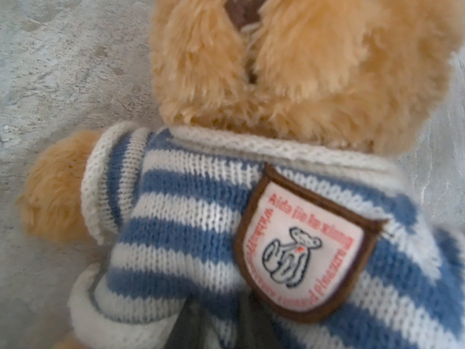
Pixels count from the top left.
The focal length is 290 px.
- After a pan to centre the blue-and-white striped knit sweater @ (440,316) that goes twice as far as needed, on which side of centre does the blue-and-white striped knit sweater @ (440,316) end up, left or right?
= left
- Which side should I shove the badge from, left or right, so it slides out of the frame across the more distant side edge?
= right
